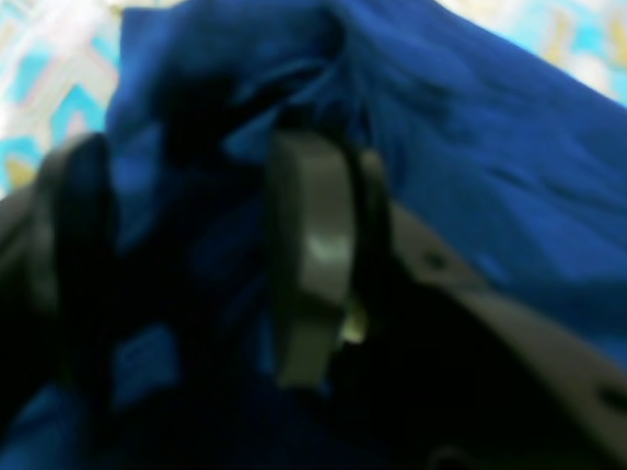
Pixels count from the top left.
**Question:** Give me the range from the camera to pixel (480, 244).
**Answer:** 14.4 cm

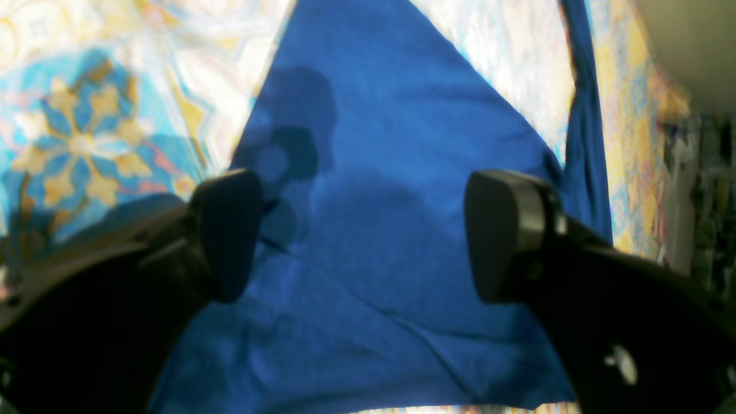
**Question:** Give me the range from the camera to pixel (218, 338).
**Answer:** 19.5 cm

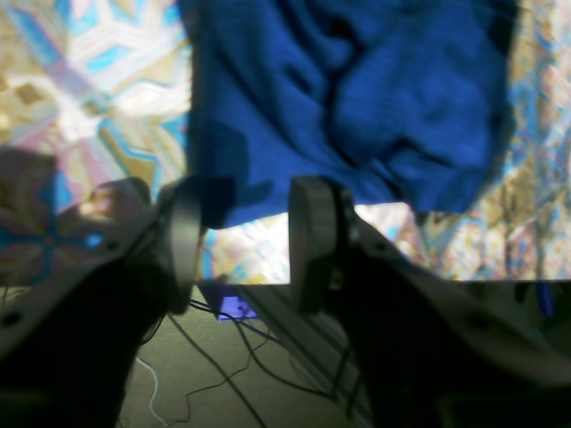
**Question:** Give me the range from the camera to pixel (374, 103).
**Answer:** 22.4 cm

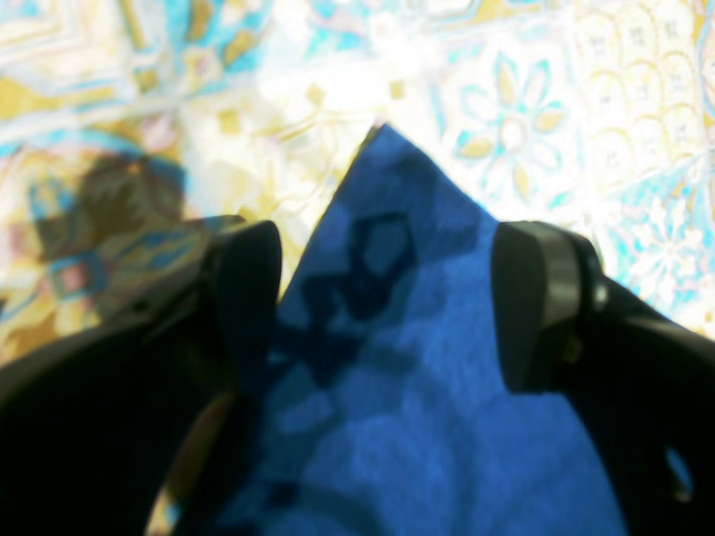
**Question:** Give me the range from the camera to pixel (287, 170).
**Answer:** 15.8 cm

